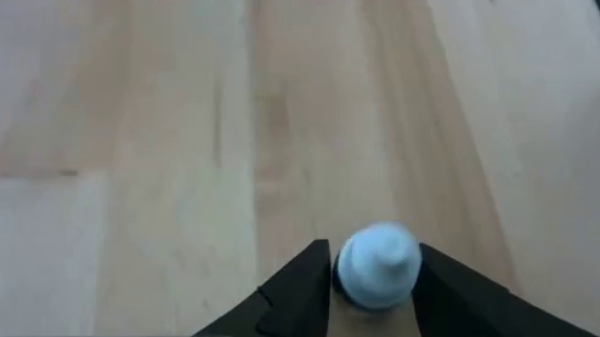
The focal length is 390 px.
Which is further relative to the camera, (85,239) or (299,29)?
(299,29)

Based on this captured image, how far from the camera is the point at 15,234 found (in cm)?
12.5

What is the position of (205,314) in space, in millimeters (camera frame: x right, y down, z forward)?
(-26, 42, 112)

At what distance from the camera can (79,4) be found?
0.533ft

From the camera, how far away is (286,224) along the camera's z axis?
121mm

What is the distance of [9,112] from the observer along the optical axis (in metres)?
0.143

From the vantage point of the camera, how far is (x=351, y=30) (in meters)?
0.151

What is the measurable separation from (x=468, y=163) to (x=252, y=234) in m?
0.074

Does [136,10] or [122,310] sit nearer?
[122,310]

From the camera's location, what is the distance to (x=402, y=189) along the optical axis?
0.406ft

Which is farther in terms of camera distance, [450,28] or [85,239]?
[450,28]

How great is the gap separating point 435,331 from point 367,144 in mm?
66

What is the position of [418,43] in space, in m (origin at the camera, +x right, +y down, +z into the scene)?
(0.045, -0.047, 0.147)

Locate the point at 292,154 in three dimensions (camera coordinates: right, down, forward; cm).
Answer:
(-0.2, -0.4, 13.1)

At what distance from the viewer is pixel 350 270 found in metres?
0.082

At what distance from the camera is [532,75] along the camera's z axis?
0.455 ft

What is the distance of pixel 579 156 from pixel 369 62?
0.080 meters

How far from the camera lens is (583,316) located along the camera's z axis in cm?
10.4

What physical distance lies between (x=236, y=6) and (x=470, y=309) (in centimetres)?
13.9

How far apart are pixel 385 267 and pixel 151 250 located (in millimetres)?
77

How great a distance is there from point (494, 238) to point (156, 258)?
0.103 m
